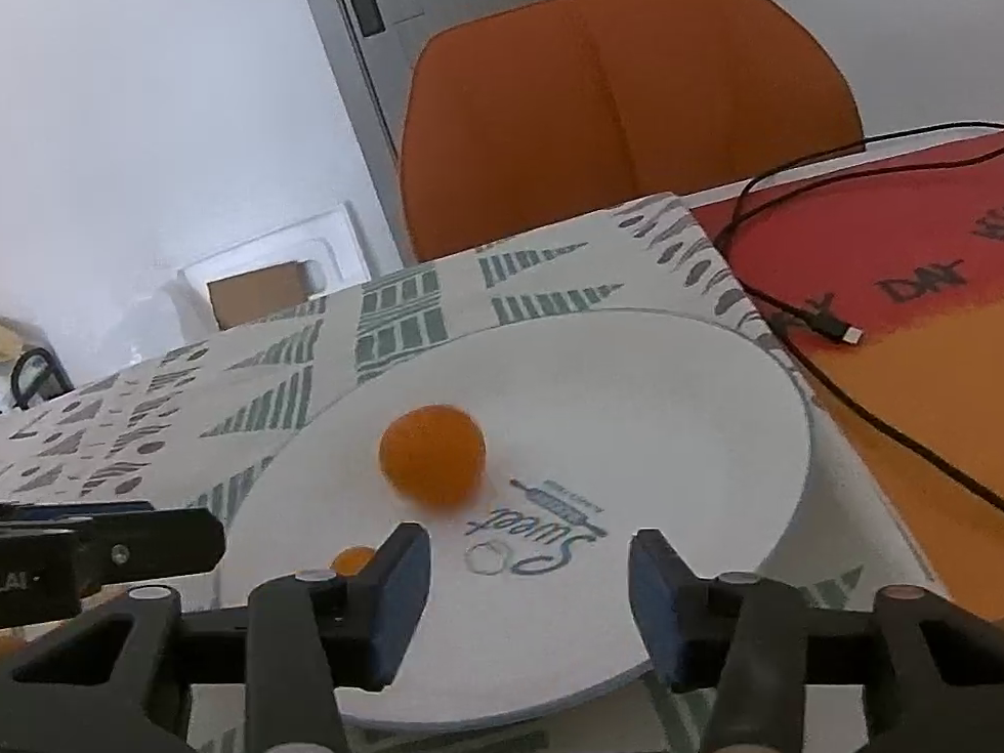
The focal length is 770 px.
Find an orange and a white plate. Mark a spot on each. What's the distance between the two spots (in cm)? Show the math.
Orange: at (431, 453), depth ≈ 28.4 cm
White plate: at (619, 425), depth ≈ 29.9 cm
Gap in the image plane ≈ 7.2 cm
Depth gap = 29.9 - 28.4 = 1.5 cm
Total distance = sqrt(gap in the image plane^2 + depth gap^2) = sqrt(7.2^2 + 1.5^2) = 7.4 cm
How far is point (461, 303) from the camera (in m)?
0.475
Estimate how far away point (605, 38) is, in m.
0.778
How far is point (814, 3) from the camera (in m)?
1.171
